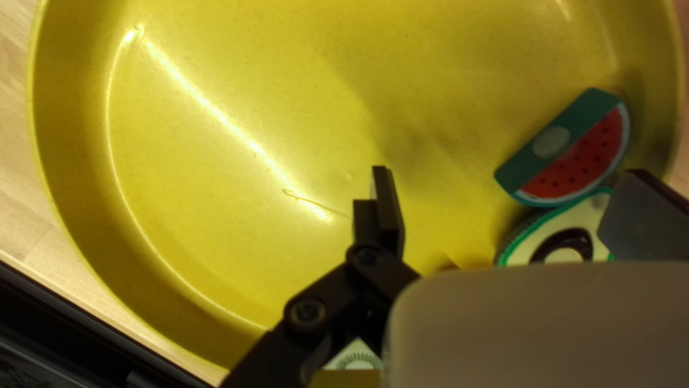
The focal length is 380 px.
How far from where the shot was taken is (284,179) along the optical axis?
0.177m

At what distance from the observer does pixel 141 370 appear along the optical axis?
0.240m

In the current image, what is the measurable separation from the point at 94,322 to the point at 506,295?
241mm

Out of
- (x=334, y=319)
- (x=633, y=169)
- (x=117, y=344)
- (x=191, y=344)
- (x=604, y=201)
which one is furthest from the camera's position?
(x=117, y=344)

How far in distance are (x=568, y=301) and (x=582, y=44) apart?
12.1cm

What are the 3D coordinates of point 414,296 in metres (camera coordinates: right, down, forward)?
(0.014, 0.020, 0.074)

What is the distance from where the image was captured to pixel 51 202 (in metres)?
0.158

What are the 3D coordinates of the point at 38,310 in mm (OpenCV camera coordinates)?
(-173, 68, 218)

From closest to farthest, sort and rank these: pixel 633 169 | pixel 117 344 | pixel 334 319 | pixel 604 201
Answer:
pixel 334 319, pixel 633 169, pixel 604 201, pixel 117 344

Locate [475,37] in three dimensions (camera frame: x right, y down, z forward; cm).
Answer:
(5.2, -6.0, 14.8)

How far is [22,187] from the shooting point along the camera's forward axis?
18.4cm

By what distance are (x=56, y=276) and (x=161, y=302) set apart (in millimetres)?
65

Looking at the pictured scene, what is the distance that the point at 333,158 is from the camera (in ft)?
0.565

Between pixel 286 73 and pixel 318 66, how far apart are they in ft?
0.044

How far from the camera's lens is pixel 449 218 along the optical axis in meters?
0.185

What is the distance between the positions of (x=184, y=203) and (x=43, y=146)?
59 mm

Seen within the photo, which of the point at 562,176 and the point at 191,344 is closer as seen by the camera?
the point at 562,176

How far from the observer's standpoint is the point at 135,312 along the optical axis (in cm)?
18.6

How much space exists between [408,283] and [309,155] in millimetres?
95

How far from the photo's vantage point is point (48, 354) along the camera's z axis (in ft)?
0.696

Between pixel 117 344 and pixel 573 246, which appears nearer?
pixel 573 246

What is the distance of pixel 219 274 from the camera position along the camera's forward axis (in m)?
0.203

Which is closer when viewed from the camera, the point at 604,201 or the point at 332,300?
the point at 332,300
